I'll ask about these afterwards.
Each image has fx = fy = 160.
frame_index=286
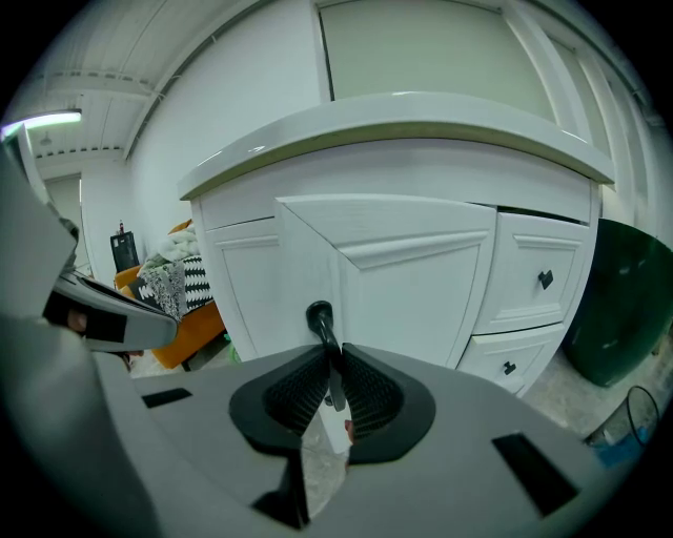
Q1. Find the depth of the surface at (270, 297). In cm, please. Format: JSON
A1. {"result_cm": 33.3}

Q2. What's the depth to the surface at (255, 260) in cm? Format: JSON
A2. {"result_cm": 31.2}

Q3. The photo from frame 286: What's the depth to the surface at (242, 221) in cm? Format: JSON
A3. {"result_cm": 28.7}

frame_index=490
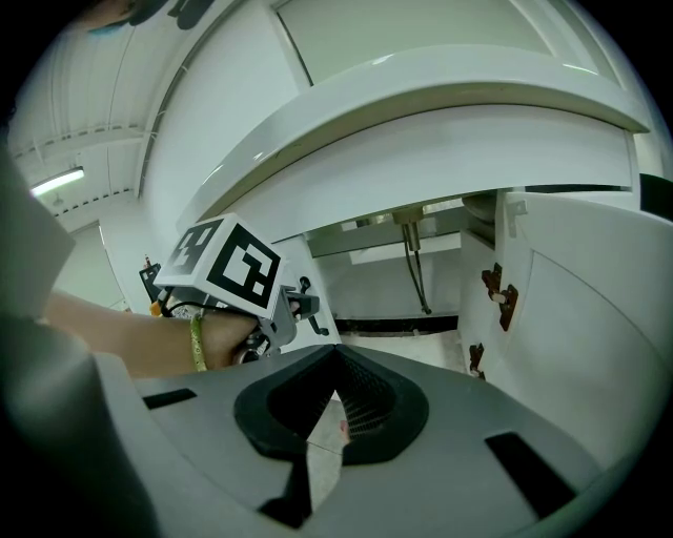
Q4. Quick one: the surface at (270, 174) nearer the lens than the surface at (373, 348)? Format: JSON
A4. {"result": true}

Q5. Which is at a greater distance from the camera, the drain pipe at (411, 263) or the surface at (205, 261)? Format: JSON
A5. {"result": "drain pipe at (411, 263)"}

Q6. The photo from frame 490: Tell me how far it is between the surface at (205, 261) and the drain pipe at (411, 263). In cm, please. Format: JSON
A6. {"result_cm": 62.5}

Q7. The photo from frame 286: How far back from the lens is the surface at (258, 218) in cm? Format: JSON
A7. {"result_cm": 27.5}

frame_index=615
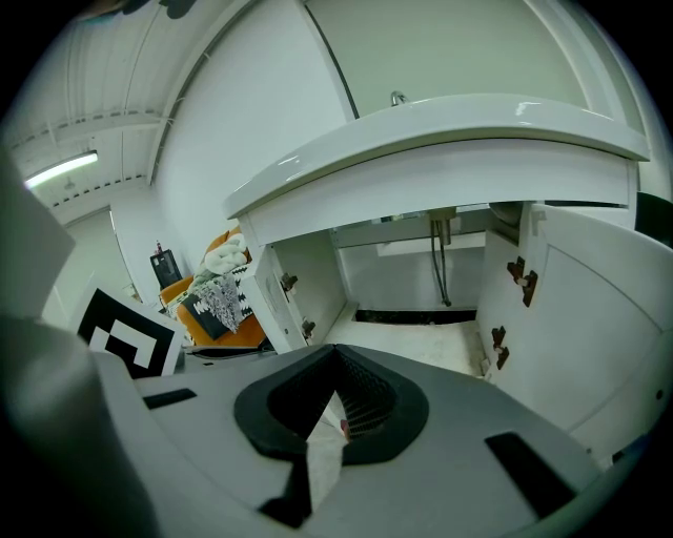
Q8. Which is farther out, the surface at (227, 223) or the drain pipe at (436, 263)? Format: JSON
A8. {"result": "surface at (227, 223)"}

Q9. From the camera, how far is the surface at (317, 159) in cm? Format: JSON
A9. {"result_cm": 20.8}

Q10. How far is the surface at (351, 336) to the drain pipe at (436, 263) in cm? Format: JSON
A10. {"result_cm": 46.5}

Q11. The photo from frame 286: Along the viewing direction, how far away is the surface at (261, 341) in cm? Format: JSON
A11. {"result_cm": 40.1}

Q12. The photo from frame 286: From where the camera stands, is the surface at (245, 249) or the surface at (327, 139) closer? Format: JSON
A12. {"result": "surface at (327, 139)"}

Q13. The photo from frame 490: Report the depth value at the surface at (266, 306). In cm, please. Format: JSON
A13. {"result_cm": 11.7}

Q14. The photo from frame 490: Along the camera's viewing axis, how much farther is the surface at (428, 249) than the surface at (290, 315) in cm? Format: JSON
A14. {"result_cm": 41.5}

